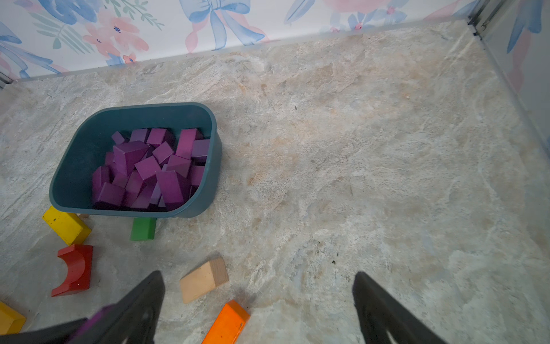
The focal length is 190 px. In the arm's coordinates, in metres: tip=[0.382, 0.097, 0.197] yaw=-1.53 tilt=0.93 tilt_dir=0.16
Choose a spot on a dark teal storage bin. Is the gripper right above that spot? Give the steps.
Dark teal storage bin: at (178, 116)
Spot straight below the gripper: (285, 277)
Error right in the image ≈ -0.158 m
Error up in the image ≈ 0.215 m
Image right, in the arm's axes = (cos(yaw), sin(yaw)) = (cos(-1.53), sin(-1.53)) = (0.041, -0.999)
Image up, in the arm's axes = (-sin(yaw), cos(yaw)) = (0.999, 0.041)
Move = error right × image right + error up × image up = -0.158 × (0.041, -0.999) + 0.215 × (0.999, 0.041) = (0.208, 0.167) m
Goal = tip + move = (0.382, 0.097) + (0.208, 0.167) = (0.590, 0.264) m
Length of the move = √(0.208² + 0.167²) = 0.267 m
Lined up (within 0.02 m)? 0.267 ≥ 0.02, so no
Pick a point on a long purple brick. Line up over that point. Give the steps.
Long purple brick: at (201, 145)
Spot straight below the gripper: (285, 277)
Error right in the image ≈ -0.124 m
Error up in the image ≈ 0.175 m
Image right, in the arm's axes = (cos(yaw), sin(yaw)) = (cos(-1.53), sin(-1.53)) = (0.041, -0.999)
Image up, in the arm's axes = (-sin(yaw), cos(yaw)) = (0.999, 0.041)
Move = error right × image right + error up × image up = -0.124 × (0.041, -0.999) + 0.175 × (0.999, 0.041) = (0.170, 0.131) m
Goal = tip + move = (0.382, 0.097) + (0.170, 0.131) = (0.552, 0.228) m
Length of the move = √(0.170² + 0.131²) = 0.215 m
Lined up to begin with (within 0.02 m)? 0.215 ≥ 0.02, so no
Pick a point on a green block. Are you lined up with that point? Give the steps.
Green block: at (144, 226)
Spot straight below the gripper: (285, 277)
Error right in the image ≈ -0.212 m
Error up in the image ≈ 0.064 m
Image right, in the arm's axes = (cos(yaw), sin(yaw)) = (cos(-1.53), sin(-1.53)) = (0.041, -0.999)
Image up, in the arm's axes = (-sin(yaw), cos(yaw)) = (0.999, 0.041)
Move = error right × image right + error up × image up = -0.212 × (0.041, -0.999) + 0.064 × (0.999, 0.041) = (0.055, 0.214) m
Goal = tip + move = (0.382, 0.097) + (0.055, 0.214) = (0.437, 0.311) m
Length of the move = √(0.055² + 0.214²) = 0.221 m
Lined up (within 0.02 m)? 0.221 ≥ 0.02, so no
